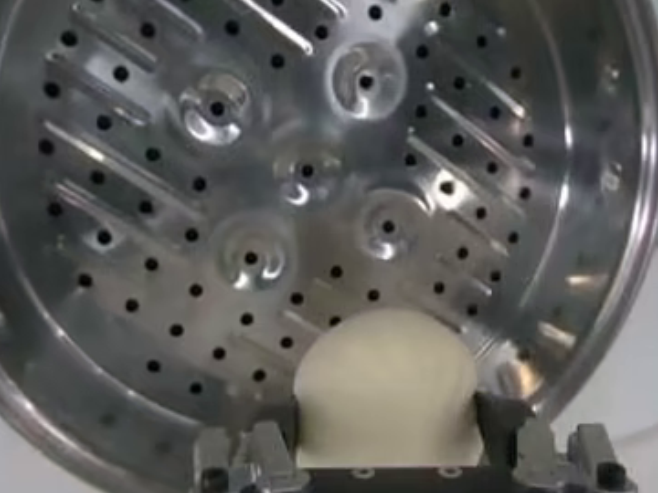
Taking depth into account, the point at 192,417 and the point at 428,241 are 155 mm apart.
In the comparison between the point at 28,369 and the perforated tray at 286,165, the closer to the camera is the point at 28,369.
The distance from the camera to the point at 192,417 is 317 mm.
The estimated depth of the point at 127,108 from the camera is 284 mm.
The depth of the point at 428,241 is 316 mm.
